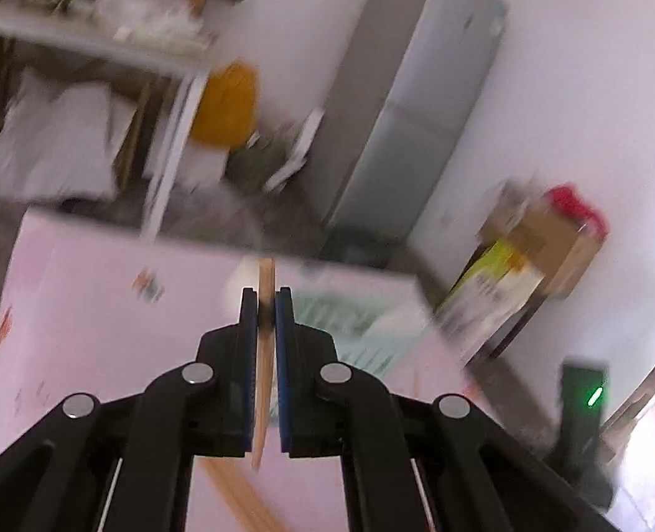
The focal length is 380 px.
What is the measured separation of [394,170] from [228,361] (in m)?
2.030

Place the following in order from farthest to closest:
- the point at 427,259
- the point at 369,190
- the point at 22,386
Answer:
the point at 427,259, the point at 369,190, the point at 22,386

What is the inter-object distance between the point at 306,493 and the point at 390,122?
70.46 inches

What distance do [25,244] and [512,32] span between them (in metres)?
2.440

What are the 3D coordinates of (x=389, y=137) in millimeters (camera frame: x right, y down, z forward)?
(331, -644, 1861)

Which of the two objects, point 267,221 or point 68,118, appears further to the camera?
point 267,221

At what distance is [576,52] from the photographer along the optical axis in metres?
1.442

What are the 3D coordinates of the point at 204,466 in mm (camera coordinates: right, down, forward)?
(-102, 187, 302)

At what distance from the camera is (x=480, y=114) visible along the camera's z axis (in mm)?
1993

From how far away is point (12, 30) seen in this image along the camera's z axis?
0.525m

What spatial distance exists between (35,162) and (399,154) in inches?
67.73

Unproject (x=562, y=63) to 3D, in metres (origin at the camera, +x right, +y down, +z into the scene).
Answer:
(1.291, -0.965, 1.520)

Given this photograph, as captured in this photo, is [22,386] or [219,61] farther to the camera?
[219,61]

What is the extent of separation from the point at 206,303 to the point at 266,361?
0.394 m

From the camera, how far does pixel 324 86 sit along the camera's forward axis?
2.143 metres

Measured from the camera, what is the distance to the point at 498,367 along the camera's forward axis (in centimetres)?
169.7

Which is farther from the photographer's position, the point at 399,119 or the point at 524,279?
the point at 399,119

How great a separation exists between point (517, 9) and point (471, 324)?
6.041ft

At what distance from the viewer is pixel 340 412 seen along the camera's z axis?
0.075 metres

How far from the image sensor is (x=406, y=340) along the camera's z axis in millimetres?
373

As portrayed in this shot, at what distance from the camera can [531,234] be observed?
4.586ft

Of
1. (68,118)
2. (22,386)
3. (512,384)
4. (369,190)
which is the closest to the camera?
(22,386)

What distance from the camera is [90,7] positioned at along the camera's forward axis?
0.714 meters
